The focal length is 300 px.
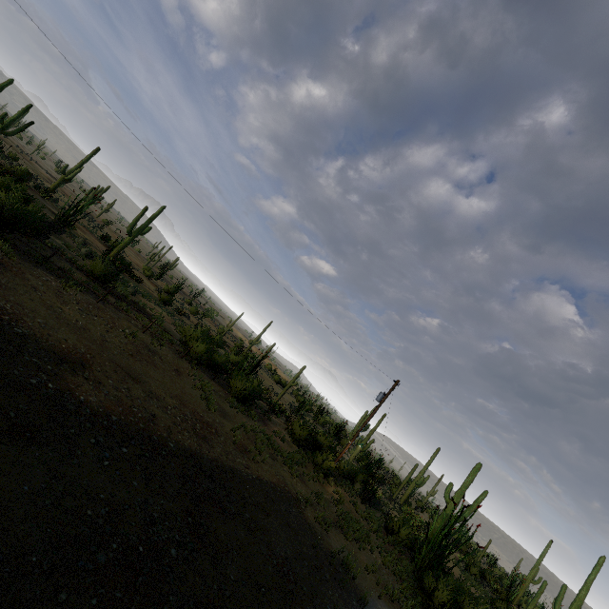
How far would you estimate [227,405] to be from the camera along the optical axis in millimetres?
16578

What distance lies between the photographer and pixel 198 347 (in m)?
17.5

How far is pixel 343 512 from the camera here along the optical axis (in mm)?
15500

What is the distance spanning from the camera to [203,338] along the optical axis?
1970 centimetres

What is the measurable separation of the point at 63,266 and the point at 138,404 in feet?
35.8

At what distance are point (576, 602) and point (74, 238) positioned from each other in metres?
55.2

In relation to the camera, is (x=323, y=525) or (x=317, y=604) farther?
(x=323, y=525)

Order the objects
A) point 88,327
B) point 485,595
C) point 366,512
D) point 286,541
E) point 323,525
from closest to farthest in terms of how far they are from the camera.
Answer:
point 286,541 → point 88,327 → point 323,525 → point 366,512 → point 485,595

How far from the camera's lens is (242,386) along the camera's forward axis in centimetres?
1833

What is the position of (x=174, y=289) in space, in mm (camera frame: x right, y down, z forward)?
(-25340, -2877, 59406)

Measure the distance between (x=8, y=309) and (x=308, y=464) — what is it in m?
17.3

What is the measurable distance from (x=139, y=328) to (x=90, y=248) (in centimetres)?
2169

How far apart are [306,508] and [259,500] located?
4.07 meters

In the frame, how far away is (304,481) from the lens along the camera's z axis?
16031 mm

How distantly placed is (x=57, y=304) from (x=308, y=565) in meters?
11.7

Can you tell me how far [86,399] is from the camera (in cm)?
698

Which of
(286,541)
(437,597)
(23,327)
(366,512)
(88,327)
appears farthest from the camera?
(366,512)

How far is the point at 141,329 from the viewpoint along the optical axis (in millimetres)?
15945

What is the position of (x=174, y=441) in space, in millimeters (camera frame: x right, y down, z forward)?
(-3776, 3969, 8852)

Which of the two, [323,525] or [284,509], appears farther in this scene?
[323,525]

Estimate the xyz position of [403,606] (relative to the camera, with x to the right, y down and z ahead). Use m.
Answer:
(3.74, 11.37, 11.46)

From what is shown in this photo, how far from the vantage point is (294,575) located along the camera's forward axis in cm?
780

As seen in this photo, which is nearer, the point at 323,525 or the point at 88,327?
the point at 88,327
